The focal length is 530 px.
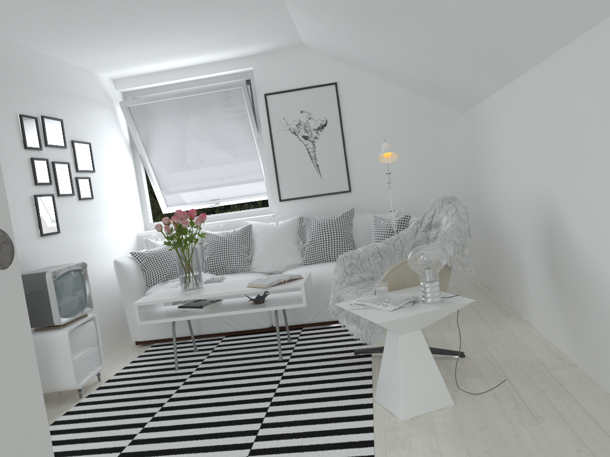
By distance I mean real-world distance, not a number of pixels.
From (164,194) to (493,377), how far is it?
4.16 meters

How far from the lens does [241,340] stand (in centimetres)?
425

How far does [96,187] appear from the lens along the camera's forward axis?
15.5 feet

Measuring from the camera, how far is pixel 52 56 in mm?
4294

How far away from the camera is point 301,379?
3.18 metres

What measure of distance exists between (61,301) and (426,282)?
231 cm

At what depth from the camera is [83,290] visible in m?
3.62

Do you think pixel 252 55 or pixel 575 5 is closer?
pixel 575 5

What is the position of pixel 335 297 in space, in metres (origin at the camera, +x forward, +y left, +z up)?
(3.38, -0.20, -0.44)

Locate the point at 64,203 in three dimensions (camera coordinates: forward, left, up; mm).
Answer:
(4202, 1912, 201)

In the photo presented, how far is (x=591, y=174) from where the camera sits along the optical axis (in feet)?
7.67

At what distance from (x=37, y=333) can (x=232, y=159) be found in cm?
283

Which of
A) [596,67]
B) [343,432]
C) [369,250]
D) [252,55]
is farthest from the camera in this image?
[252,55]

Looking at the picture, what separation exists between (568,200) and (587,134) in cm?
44

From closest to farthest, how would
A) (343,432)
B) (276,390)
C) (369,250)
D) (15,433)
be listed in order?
(15,433) → (343,432) → (276,390) → (369,250)

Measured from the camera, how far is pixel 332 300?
3.44 m

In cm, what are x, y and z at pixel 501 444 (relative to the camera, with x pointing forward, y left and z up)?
(215, -80, -88)

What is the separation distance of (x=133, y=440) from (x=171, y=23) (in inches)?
114

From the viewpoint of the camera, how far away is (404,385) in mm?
2505

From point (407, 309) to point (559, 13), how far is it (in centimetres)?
140

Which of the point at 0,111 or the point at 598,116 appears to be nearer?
the point at 598,116

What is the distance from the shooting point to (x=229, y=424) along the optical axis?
2.69m

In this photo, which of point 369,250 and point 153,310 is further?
point 153,310
